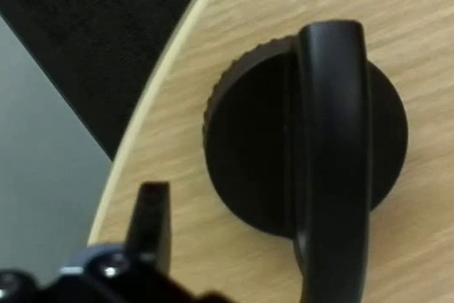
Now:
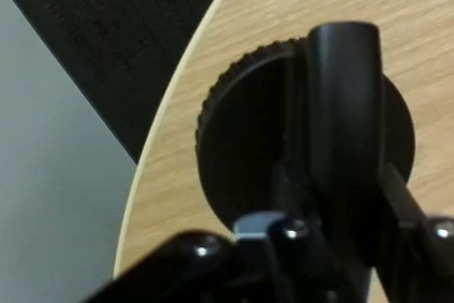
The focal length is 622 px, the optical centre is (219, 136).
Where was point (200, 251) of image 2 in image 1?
on the gripper
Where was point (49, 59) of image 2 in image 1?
out of view
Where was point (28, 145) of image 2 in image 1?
out of view
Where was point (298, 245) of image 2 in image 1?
on the gripper
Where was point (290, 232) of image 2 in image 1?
on the gripper
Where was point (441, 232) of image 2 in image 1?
on the gripper
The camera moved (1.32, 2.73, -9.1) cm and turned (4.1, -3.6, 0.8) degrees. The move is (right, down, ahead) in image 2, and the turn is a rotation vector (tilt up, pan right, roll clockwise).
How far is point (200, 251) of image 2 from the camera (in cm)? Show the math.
Match in image 1: it moves with the camera, so can't triangulate
Estimated depth ≈ 11.6 cm
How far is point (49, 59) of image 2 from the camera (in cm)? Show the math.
Match in image 1: out of view, so can't triangulate
Estimated depth ≈ 89.6 cm
